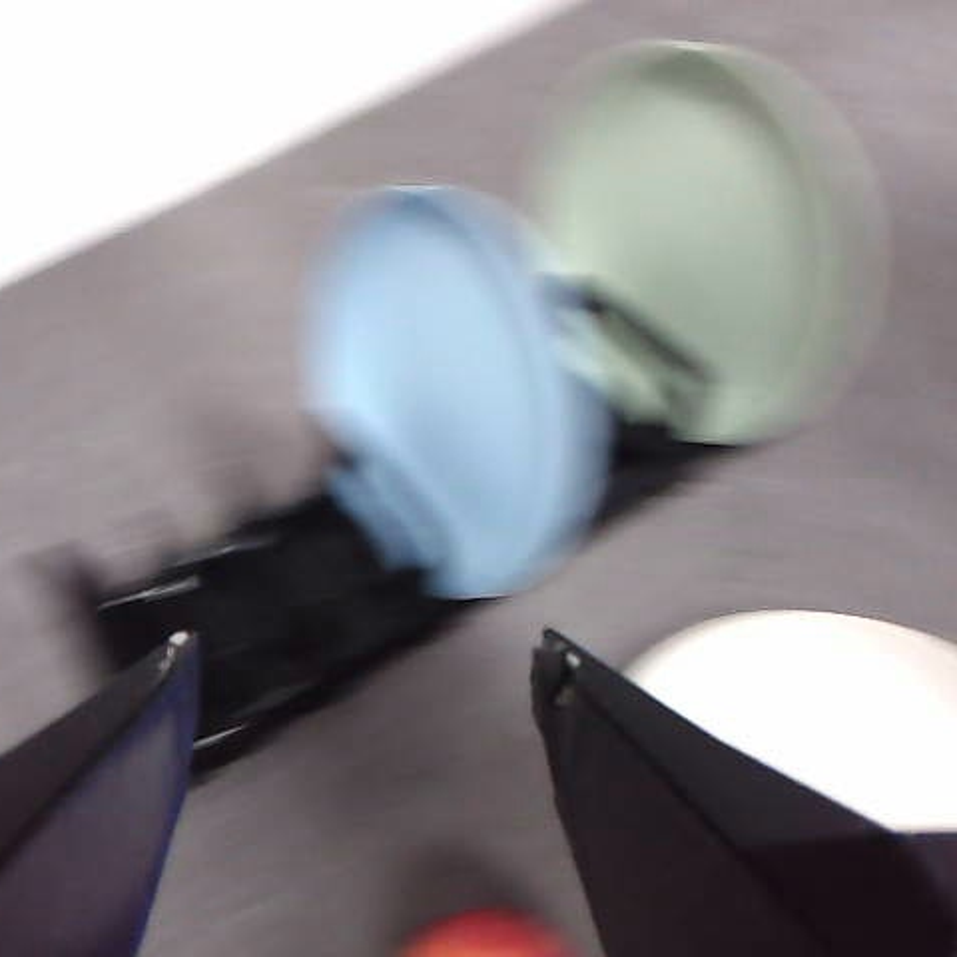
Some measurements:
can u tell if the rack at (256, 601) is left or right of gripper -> The rack at (256, 601) is positioned to the gripper's left.
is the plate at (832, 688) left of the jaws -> No.
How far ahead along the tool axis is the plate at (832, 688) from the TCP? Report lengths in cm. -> Ignoring sideways offset, the plate at (832, 688) is ahead of the fingertips along the gripper's pointing direction by 24.5 centimetres.
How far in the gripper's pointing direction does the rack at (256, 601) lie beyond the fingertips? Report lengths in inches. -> The along-axis distance from the fingertips to the rack at (256, 601) works out to 12.8 inches.
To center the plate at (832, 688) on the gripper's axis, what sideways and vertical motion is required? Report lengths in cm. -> Aligning the claw with the plate at (832, 688) in the gripper's frame takes 21.4 centimetres to the right and 16.6 centimetres down.
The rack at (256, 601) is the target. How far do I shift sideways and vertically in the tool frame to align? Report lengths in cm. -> Aligning the claw with the rack at (256, 601) in the gripper's own frame takes 6.1 centimetres to the left and 16.4 centimetres down.
